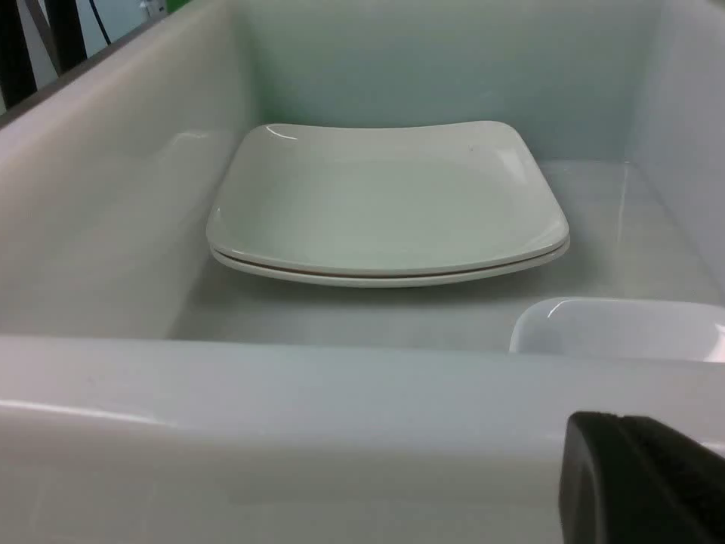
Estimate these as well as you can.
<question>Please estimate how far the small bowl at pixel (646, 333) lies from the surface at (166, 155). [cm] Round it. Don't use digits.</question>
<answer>twenty-nine centimetres</answer>
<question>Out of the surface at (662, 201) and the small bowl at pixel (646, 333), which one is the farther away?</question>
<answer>the surface at (662, 201)</answer>
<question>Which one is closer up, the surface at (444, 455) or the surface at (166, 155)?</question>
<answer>the surface at (444, 455)</answer>
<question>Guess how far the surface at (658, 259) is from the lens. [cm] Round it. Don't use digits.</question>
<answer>forty-six centimetres</answer>
